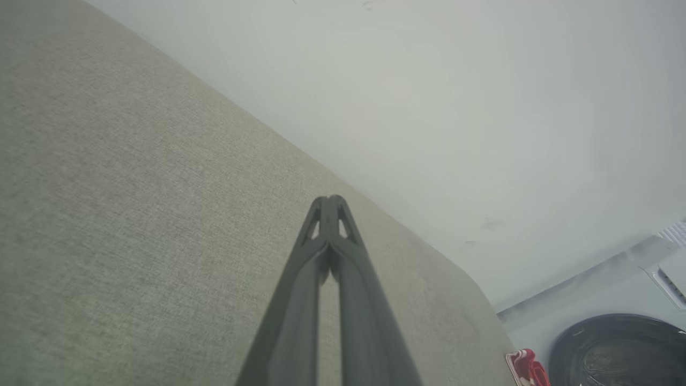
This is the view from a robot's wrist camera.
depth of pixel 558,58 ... 57.8 cm
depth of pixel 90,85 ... 23.3 cm
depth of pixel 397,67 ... 58.0 cm
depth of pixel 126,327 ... 14.5 cm
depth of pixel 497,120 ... 65.6 cm
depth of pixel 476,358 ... 37.7 cm
